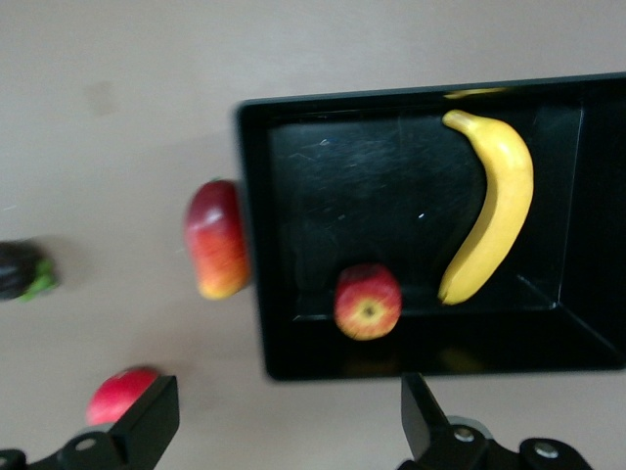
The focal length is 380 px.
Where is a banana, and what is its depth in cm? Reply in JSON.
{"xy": [494, 206], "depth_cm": 35.6}
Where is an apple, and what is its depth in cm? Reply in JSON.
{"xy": [369, 301], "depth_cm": 35.3}
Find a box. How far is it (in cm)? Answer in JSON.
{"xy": [333, 187], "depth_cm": 38.6}
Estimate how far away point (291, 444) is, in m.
0.49
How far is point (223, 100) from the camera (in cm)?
36.7
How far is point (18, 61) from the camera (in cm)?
36.3
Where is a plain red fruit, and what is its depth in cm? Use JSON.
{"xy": [120, 395], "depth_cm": 41.0}
